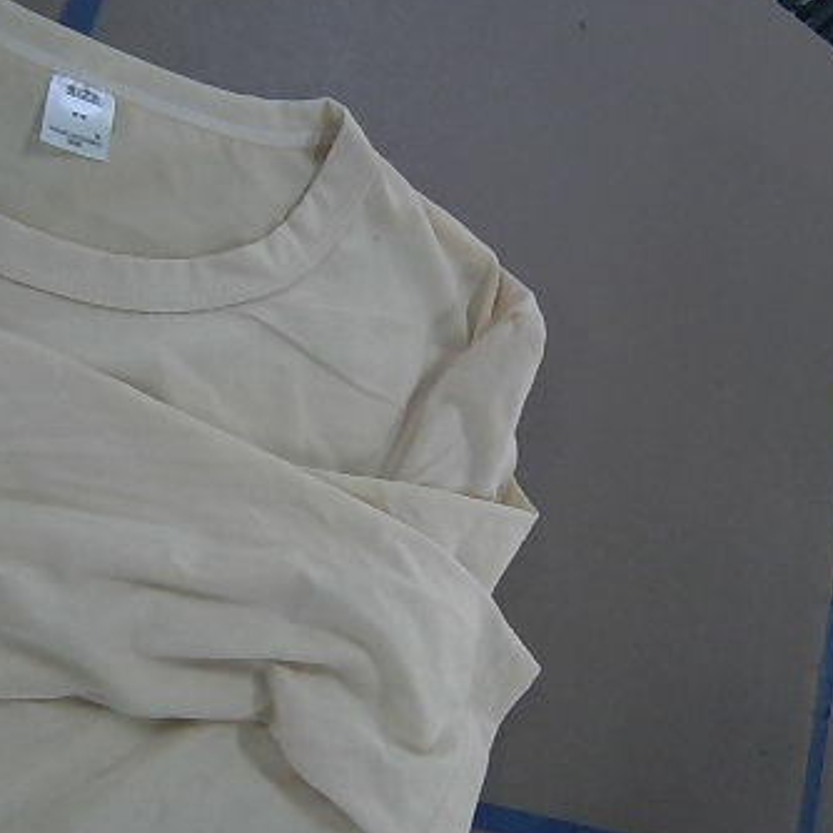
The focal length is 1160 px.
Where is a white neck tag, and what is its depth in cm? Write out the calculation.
Pixel: (78, 110)
Edges: (47, 106), (110, 127)
Size in the image = sqrt((110 - 47)^2 + (127 - 106)^2) = 66 px
Real size ≈ 2.1 cm
Depth = focal length * real size / size in the image = 1160 * 2.1 / 66 = 36.9 cm
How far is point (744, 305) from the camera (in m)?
0.60
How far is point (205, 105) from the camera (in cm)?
42.4
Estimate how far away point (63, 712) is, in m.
0.36
